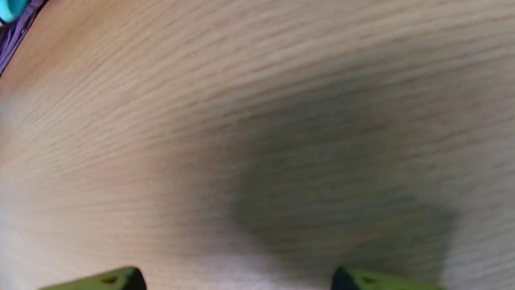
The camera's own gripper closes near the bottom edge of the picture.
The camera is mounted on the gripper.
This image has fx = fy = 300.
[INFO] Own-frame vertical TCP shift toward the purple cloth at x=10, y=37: Up.
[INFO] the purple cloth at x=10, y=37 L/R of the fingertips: Left.
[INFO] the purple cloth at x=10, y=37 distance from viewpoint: 23.0cm.
